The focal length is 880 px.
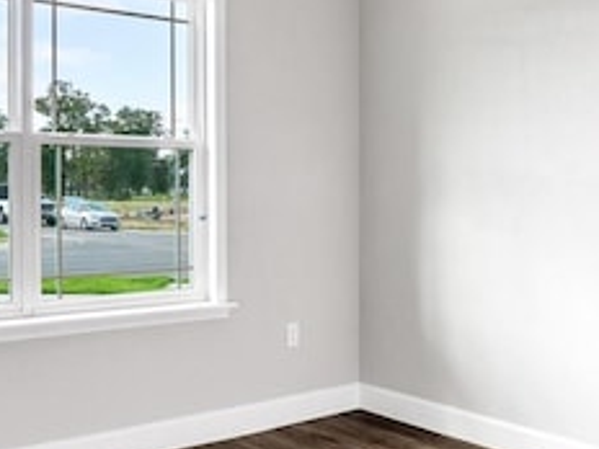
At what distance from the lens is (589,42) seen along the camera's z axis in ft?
11.9

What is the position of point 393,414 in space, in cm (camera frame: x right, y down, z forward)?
(44, 91, 452)

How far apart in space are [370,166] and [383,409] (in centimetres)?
121

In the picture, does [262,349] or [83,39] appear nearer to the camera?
[83,39]

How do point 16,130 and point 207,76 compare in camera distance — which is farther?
point 207,76

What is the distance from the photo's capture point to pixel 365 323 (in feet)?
15.3

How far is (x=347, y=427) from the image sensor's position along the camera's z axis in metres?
4.36

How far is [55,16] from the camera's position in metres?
3.49

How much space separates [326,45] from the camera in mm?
4435

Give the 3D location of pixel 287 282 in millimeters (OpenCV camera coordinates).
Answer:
(-71, 273, 4356)

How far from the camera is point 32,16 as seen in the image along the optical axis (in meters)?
3.38

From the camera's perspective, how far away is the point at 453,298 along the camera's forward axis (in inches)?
167

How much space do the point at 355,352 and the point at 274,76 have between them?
1.51 meters

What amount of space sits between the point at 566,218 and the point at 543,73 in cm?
61

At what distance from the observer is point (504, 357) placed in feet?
13.2

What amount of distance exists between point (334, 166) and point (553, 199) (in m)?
1.15

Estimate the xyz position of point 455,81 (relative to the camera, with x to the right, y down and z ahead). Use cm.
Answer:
(71, -68, 414)

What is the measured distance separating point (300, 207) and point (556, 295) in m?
1.25

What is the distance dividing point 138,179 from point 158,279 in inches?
18.5

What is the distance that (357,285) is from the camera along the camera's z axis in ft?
15.4
